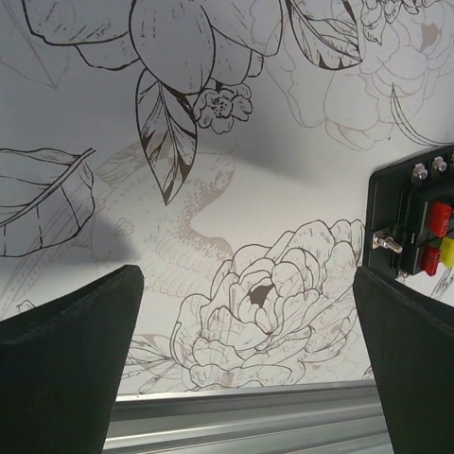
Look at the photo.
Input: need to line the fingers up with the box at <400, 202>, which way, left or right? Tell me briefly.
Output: Right, no doubt.
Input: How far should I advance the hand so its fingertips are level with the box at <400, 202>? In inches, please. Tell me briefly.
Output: 2.6 in forward.
